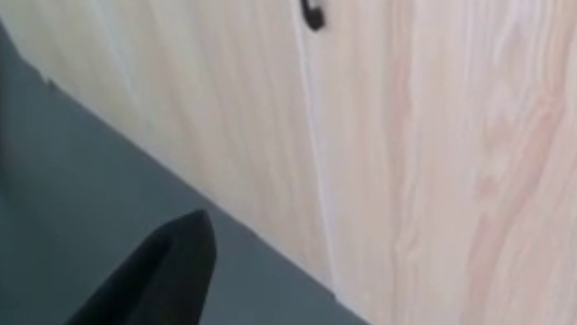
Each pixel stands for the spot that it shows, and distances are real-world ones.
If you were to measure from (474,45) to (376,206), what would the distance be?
0.298 meters

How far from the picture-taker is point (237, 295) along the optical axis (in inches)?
47.71

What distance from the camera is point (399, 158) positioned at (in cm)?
74.4

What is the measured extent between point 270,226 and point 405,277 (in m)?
0.268

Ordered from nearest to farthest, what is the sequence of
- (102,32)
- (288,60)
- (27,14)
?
(288,60) → (102,32) → (27,14)

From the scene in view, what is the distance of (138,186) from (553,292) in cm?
88.5

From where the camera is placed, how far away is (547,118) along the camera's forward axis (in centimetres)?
56.4

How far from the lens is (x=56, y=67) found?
133.2cm

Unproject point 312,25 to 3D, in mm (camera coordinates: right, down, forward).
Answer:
(26, -124, 699)

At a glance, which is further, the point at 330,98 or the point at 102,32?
the point at 102,32

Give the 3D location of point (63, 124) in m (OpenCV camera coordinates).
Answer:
(-0.422, -0.065, 1.524)

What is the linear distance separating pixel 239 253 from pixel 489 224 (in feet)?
2.098

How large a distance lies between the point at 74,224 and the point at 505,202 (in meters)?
0.898

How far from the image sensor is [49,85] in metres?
1.599

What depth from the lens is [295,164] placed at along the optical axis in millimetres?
919

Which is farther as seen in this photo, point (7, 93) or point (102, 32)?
point (7, 93)

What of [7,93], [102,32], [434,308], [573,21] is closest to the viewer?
[573,21]

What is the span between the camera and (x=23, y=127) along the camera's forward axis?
1.529m

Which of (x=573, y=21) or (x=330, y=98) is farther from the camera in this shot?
(x=330, y=98)

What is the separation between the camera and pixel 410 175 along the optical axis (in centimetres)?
74.7

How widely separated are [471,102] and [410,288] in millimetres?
349

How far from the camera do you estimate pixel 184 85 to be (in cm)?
100.7

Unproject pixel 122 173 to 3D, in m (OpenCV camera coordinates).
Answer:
(-0.295, 0.026, 1.423)
